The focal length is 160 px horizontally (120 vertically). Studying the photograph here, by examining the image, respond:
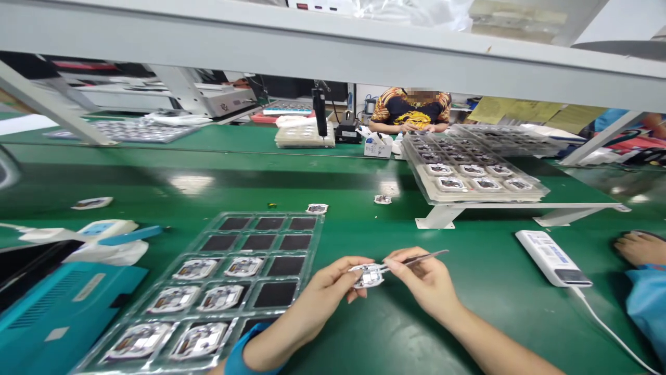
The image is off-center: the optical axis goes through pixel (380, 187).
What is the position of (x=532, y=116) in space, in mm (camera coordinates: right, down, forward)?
(555, -342, 601)

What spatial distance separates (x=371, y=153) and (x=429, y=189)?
1.487 ft

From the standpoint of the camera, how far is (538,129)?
783mm

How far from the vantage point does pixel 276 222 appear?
1.285 ft

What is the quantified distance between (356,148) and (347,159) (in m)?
0.078

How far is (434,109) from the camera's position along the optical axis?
1.071m

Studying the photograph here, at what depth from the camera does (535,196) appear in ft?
1.048

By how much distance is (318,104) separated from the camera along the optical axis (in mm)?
553

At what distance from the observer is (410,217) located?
0.444 metres

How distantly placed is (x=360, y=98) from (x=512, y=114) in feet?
7.727

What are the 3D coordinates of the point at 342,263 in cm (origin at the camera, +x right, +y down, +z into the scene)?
(-5.8, 15.5, 25.3)

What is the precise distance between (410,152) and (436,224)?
0.240 metres

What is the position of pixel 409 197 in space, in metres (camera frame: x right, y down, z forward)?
(0.090, 0.041, 0.520)

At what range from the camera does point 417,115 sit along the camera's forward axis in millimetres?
1063

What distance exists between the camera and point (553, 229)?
46.0cm

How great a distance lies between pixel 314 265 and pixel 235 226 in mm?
303

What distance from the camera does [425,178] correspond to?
1.069 ft
